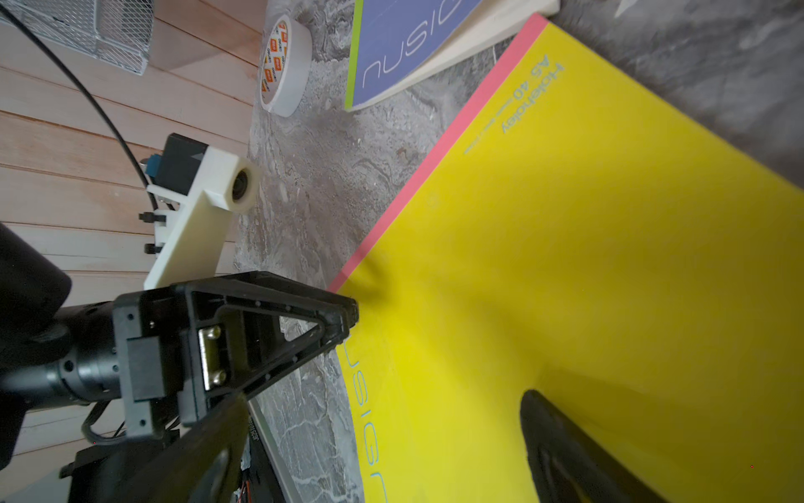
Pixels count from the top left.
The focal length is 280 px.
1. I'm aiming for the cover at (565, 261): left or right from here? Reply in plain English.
The cover at (565, 261) lies to the gripper's right.
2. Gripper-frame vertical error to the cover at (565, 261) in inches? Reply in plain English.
Viewed through the wrist-mounted camera, the cover at (565, 261) is displaced vertically from the gripper's boresight by 1.4 inches up.
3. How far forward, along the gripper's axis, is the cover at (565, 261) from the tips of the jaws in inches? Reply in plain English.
The fingertips would come level with the cover at (565, 261) after a forward move of 1.2 inches.
